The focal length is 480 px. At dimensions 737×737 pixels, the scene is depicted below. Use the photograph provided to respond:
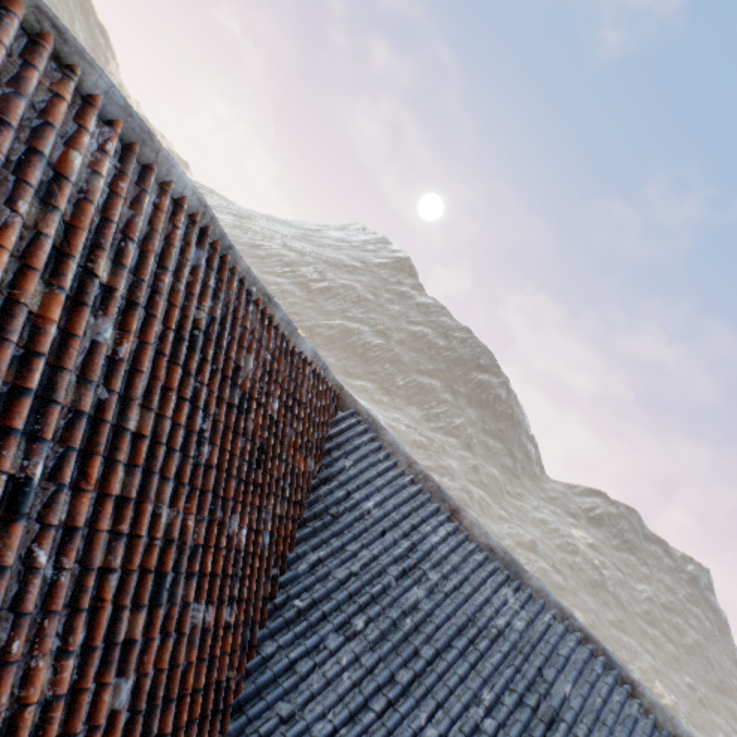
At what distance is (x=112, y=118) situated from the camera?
3.42 meters

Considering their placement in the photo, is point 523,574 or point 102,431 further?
point 523,574

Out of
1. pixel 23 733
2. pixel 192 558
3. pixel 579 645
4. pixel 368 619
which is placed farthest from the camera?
pixel 579 645

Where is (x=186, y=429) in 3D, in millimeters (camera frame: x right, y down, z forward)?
(-1503, 518, 4005)

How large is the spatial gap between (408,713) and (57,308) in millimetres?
4892

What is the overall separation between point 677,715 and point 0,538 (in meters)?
79.0

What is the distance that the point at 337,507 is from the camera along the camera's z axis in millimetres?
6505

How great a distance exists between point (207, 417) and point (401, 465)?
12.4 ft

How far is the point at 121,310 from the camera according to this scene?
341cm

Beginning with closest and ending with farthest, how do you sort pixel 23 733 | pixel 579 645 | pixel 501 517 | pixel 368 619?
1. pixel 23 733
2. pixel 368 619
3. pixel 579 645
4. pixel 501 517

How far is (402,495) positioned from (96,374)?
15.7ft

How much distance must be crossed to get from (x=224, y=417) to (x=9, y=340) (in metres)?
2.21

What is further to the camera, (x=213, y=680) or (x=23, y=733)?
(x=213, y=680)

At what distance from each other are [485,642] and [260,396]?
3.92m

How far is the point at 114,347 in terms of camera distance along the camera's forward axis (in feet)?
10.8

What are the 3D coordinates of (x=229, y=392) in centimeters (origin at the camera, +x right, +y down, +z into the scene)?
(-135, 25, 472)

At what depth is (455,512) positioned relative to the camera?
6.86m

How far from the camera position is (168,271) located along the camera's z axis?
382 centimetres

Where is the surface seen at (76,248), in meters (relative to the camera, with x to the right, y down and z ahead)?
(-1.76, -0.72, 3.02)

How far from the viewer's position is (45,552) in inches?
104

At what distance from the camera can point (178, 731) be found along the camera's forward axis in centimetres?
361

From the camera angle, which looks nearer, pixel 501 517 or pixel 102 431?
pixel 102 431

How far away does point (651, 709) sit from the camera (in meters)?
5.39
